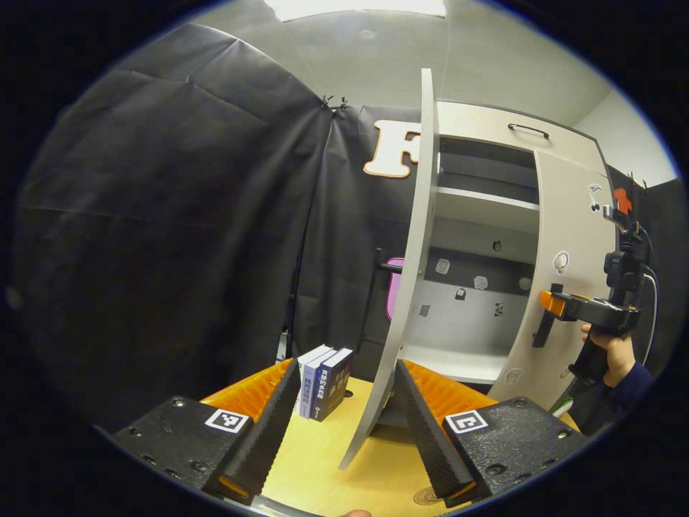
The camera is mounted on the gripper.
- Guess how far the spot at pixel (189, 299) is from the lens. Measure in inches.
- 17.2 inches
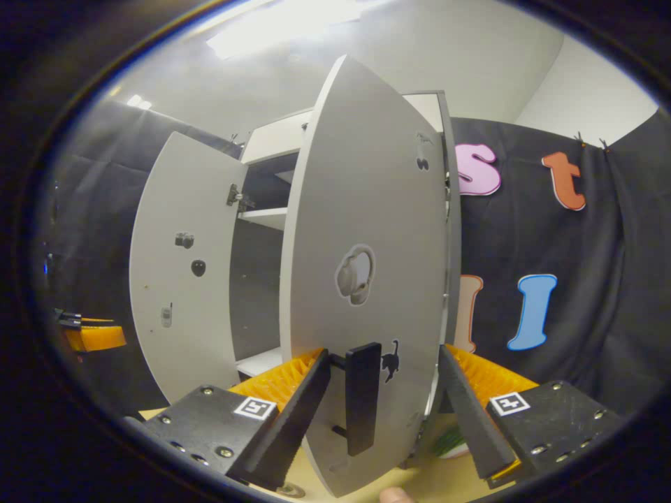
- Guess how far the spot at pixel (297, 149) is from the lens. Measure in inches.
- 17.9 inches
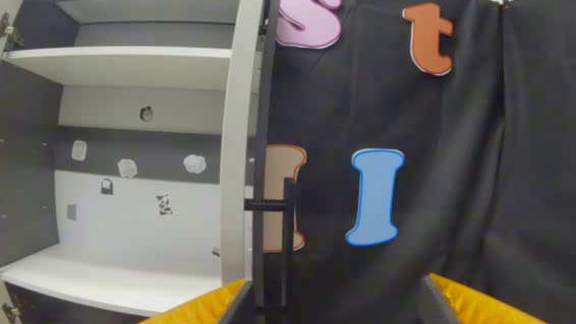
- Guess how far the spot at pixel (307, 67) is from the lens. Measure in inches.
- 32.7 inches
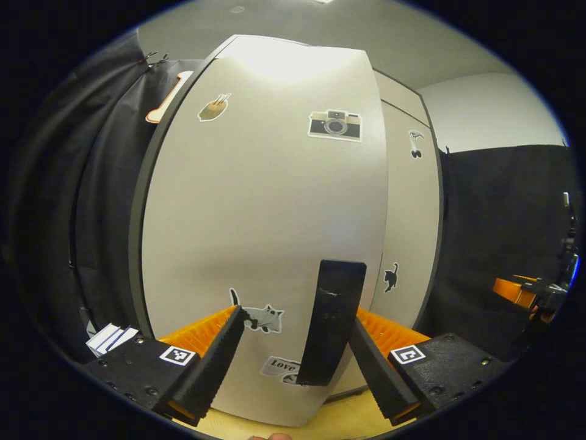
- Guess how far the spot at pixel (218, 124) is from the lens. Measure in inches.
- 6.0 inches
